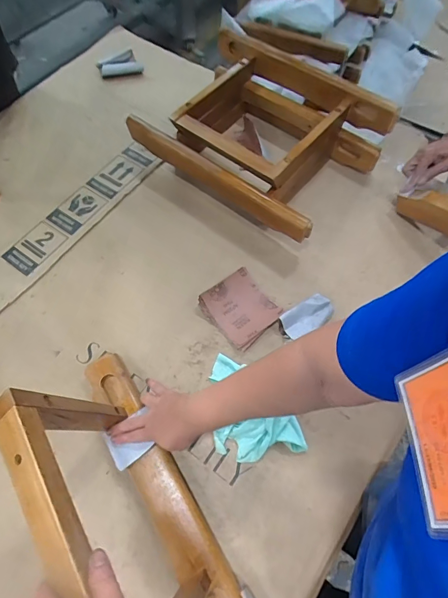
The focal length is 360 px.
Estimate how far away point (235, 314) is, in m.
0.709
